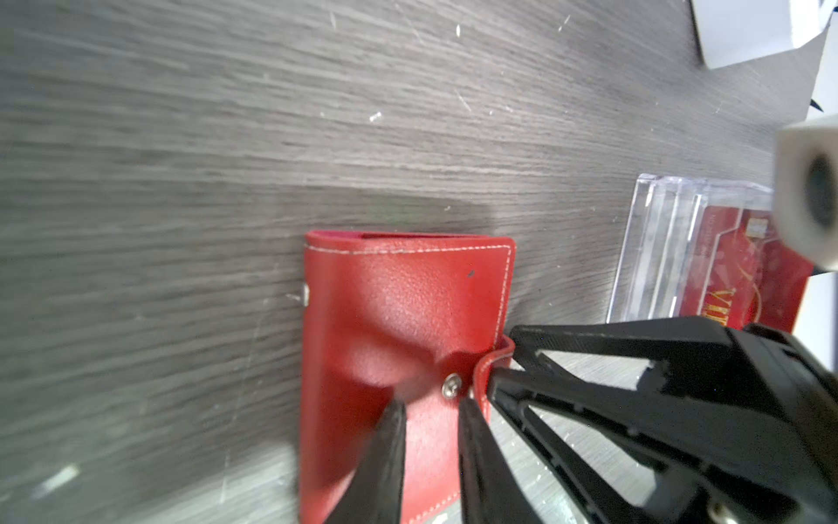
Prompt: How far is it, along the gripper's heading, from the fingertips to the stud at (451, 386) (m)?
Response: 0.010 m

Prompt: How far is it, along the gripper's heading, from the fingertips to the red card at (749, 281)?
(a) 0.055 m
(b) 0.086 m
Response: b

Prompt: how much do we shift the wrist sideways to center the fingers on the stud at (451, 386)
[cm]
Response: right by 1.0 cm

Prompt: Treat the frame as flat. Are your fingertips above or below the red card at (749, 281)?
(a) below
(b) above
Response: a

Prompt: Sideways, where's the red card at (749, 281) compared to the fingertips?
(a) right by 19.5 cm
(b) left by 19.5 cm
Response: a

